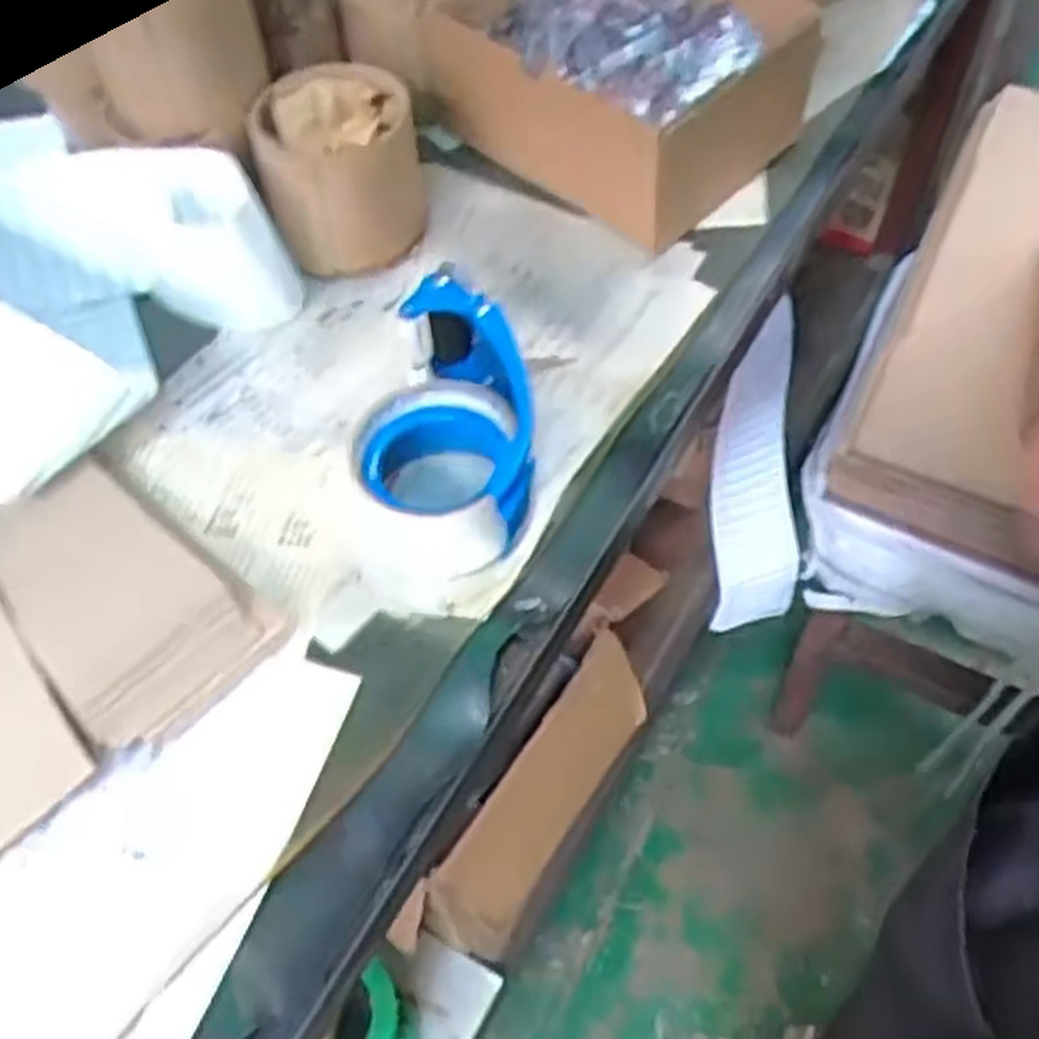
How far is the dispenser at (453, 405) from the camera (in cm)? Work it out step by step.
Edge pixels: (443, 268), (442, 579)
True size ≈ 16.0 cm
Size in the image = √((443 − 442)² + (579 − 268)²) = 311 px
Focal length ≈ 1050 px
Distance = focal length × true size / size in the image = 1050 × 16.0 / 311 = 54.0 cm
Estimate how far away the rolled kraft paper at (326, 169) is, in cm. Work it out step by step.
Edge pixels: (337, 62), (337, 276)
True size ≈ 13.0 cm
Size in the image = 276 − 62 = 214 px
Distance = focal length × true size / size in the image = 1050 × 13.0 / 214 = 63.8 cm
